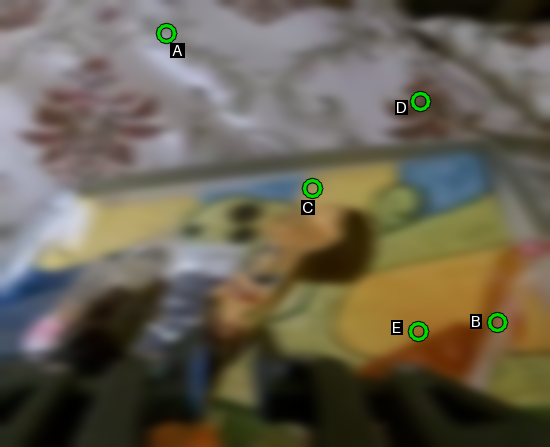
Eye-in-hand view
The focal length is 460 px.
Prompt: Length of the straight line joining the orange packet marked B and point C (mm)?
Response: 207 millimeters.

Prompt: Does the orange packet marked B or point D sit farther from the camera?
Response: Point D.

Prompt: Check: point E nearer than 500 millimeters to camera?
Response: Yes.

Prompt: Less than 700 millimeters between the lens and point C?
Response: Yes.

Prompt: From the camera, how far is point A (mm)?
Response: 498 millimeters.

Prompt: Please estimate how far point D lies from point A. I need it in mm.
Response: 297 millimeters.

